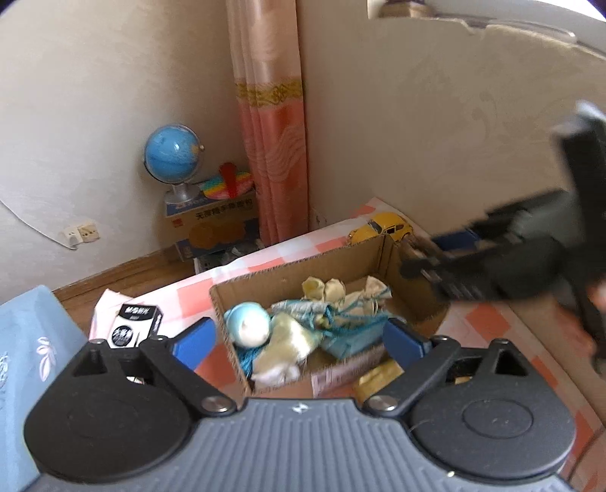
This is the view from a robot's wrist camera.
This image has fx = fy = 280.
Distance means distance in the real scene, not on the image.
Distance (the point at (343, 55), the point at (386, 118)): 184 mm
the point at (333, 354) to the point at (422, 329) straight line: 94 mm
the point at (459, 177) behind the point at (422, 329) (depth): 107 mm
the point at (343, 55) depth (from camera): 481 mm
